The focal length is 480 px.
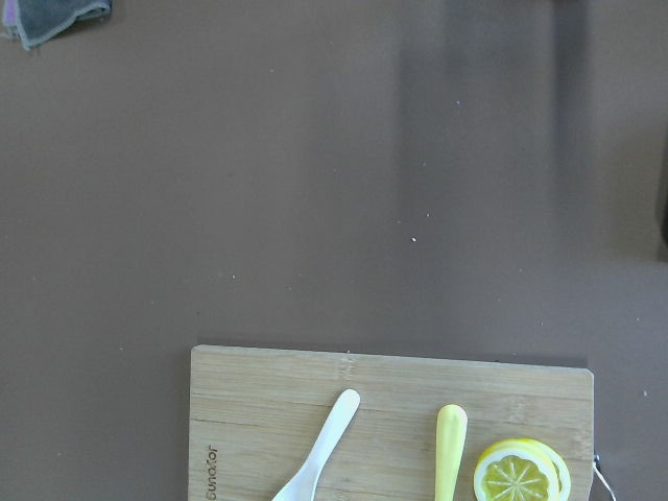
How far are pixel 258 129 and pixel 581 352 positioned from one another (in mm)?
327

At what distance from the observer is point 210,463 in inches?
16.65

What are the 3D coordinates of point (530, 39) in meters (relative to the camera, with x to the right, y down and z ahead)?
(0.156, -0.168, 0.385)

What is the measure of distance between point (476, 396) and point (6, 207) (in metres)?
0.50

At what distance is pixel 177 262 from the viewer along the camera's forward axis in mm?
456

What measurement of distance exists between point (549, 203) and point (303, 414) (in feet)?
0.86

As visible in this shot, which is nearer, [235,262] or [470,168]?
[470,168]

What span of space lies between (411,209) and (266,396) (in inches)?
7.91

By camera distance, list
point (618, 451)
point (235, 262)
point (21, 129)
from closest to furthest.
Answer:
point (618, 451), point (235, 262), point (21, 129)

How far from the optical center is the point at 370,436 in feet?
1.28

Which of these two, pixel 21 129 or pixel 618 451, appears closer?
pixel 618 451

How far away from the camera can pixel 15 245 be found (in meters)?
0.50

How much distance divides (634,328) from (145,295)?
41.9cm

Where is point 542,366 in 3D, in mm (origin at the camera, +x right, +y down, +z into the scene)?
(156, 89, 364)

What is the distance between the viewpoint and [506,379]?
36.6cm

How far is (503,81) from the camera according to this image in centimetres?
38.9

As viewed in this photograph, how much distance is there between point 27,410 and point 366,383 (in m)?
0.36

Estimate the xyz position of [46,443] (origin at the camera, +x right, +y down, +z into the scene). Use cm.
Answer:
(-29.1, 19.6, 48.5)

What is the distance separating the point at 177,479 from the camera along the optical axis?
1.469ft

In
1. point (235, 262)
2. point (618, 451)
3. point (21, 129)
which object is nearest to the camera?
point (618, 451)

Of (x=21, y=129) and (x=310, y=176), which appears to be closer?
(x=310, y=176)

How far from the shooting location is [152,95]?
468 millimetres

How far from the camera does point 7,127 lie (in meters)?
0.51
